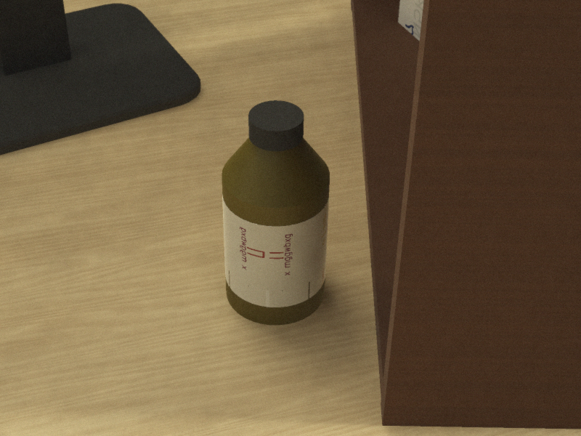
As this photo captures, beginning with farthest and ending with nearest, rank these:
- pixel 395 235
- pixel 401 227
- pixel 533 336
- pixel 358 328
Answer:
pixel 395 235, pixel 358 328, pixel 533 336, pixel 401 227

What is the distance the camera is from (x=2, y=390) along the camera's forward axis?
0.559 m

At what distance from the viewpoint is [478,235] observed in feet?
1.501

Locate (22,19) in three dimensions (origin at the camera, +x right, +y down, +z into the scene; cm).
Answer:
(-20.7, -15.3, 77.6)

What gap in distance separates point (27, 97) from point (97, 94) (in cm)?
5.4

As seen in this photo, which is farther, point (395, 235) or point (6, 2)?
point (6, 2)

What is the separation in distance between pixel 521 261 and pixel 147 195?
31.0 centimetres

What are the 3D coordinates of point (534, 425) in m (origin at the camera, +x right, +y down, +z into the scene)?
(0.131, 0.112, 0.542)

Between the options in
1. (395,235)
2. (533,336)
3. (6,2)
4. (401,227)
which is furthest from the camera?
(6,2)

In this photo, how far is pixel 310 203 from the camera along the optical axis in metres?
0.551

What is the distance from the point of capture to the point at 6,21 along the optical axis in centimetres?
77.0

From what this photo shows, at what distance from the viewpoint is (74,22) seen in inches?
34.04

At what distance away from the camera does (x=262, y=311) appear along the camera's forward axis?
1.952 ft

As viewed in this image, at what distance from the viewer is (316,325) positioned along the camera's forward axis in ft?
1.973

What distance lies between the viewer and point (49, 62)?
2.649 feet

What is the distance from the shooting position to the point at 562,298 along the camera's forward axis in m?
0.482

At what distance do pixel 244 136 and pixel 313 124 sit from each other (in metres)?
0.055

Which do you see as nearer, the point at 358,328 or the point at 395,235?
the point at 358,328

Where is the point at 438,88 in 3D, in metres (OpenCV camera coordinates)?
(0.060, -0.053, 0.408)

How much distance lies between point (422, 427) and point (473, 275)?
112mm

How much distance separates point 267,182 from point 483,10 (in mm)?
189

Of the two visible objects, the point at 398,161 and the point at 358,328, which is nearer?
the point at 358,328

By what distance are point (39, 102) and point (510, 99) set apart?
45.6 cm
